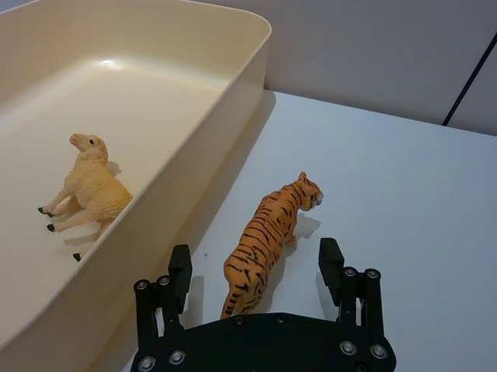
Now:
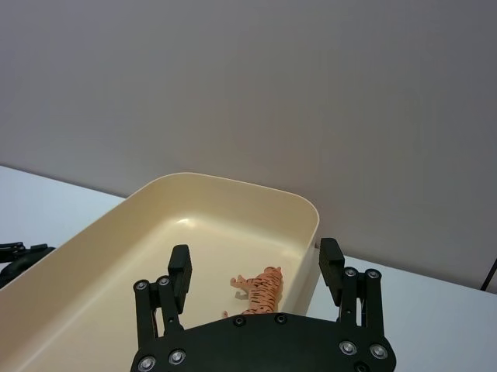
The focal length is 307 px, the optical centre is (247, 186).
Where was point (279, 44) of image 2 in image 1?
out of view
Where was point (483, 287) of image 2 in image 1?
[445, 121]
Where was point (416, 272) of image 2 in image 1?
[375, 111]
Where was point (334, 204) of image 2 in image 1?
[289, 24]
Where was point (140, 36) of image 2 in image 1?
out of view
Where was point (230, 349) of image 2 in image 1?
on the gripper
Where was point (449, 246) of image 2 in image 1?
[416, 71]
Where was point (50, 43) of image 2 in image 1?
out of view
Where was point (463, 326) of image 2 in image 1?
[418, 155]
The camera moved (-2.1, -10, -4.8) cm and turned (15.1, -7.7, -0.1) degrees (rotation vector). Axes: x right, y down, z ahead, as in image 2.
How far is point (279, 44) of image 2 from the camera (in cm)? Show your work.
Match in image 1: out of view, so can't triangulate
Depth by eye ≈ 29.3 cm
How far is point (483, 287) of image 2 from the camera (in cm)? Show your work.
Match in image 1: (445, 121)
Lens distortion: small
Corrected for the turn = (445, 121) rotated by (-15.1, 7.7, 0.1) degrees = (504, 201)
Disparity in y = 201 - 287 = -86 px
Pixels from centre = 201 - 186 = 15 px
Depth = (focal length * move down - pixels from centre * move ahead) / disparity = (307 * (-10) - 15 * (-4.8)) / (-86) = (-3070 - (-72)) / (-86) = -2998 / (-86) = 34.9 cm
